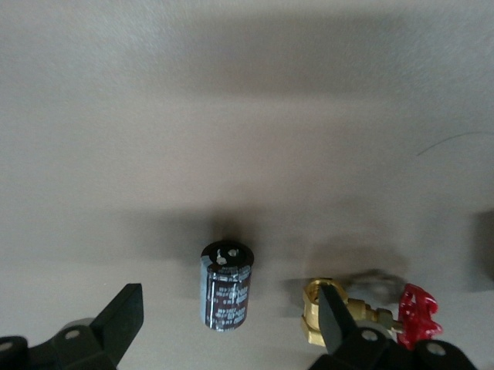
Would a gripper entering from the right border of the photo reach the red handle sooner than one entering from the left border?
yes
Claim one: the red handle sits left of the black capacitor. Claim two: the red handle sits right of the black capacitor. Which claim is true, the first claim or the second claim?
the second claim
